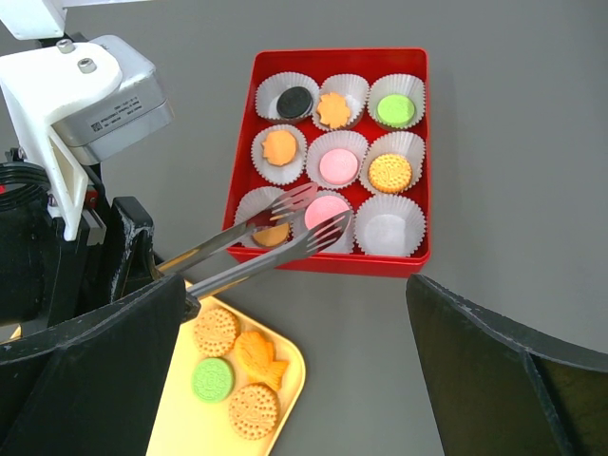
Putting the scalloped orange cookie located at (216,327) and the flower-shaped orange cookie located at (332,108) in a lunchbox without changing their sideways order in the image, on which side does the scalloped orange cookie located at (216,327) end up: right or left?
A) left
B) right
A) left
Tearing strips off a print of this image starting at its bottom, which of the scalloped orange cookie located at (216,327) or the flower-shaped orange cookie located at (332,108) is torn away first?
A) the flower-shaped orange cookie
B) the scalloped orange cookie
B) the scalloped orange cookie
